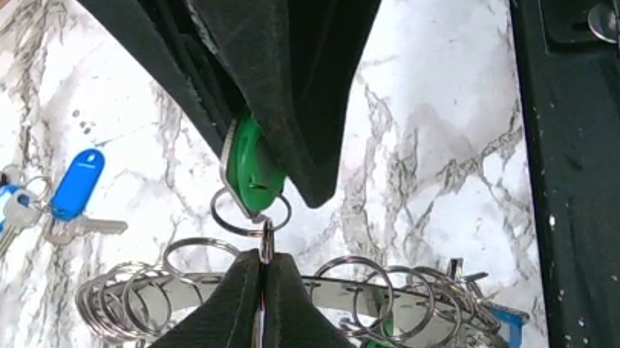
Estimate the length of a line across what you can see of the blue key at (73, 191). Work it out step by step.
True size ≈ 4.9 cm
Opposite edges: (59, 220), (95, 149)
Size in pixels = √((95 - 59)² + (220 - 149)²) = 80 px
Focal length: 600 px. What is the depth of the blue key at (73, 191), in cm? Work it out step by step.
Depth = focal length · true size / size in pixels = 600 · 4.9 / 80 = 36.8 cm
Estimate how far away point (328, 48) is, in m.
0.129
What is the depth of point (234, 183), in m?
0.122
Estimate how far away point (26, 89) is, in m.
0.415
